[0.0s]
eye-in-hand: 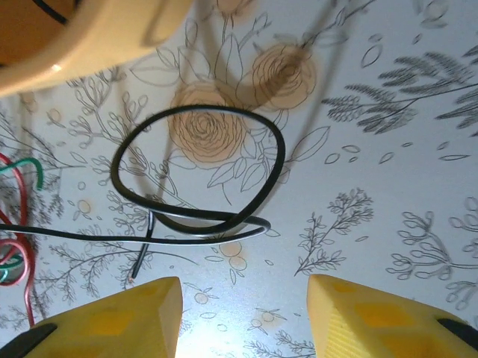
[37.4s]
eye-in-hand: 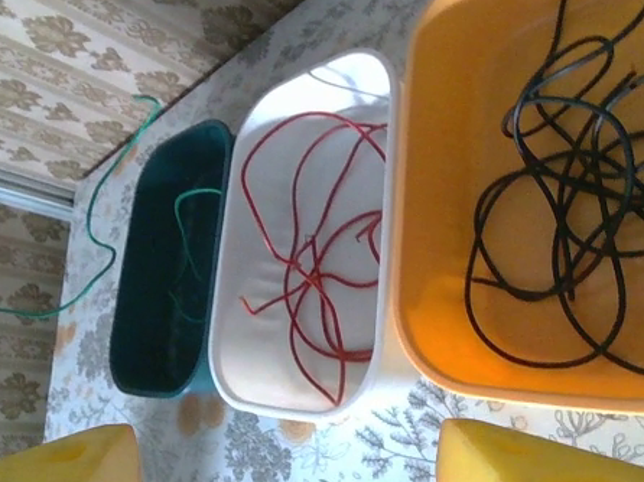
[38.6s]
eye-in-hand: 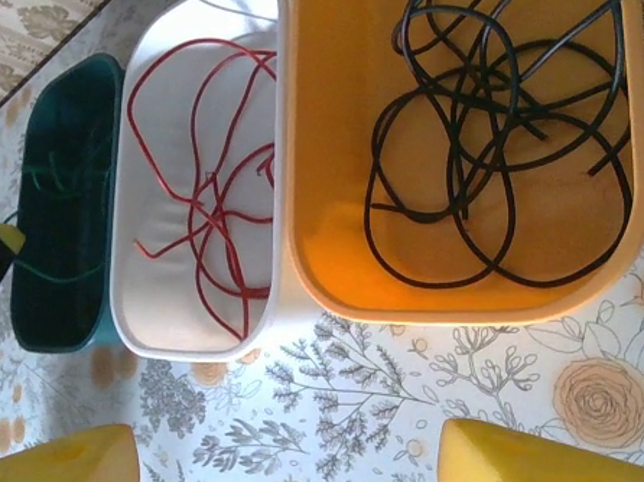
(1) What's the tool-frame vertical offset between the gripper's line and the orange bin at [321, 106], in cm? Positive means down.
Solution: -0.3
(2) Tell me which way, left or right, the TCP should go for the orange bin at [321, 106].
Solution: right
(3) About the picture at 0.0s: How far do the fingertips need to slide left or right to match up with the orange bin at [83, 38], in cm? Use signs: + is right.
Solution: -3.9
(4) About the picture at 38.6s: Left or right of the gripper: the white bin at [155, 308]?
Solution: left
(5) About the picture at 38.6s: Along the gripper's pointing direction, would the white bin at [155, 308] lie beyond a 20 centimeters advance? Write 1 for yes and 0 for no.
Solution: 1
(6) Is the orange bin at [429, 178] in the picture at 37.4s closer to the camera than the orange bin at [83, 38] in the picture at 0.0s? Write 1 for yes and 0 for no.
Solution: 0
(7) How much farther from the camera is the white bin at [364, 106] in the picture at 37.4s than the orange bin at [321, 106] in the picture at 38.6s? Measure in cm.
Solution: 12.0
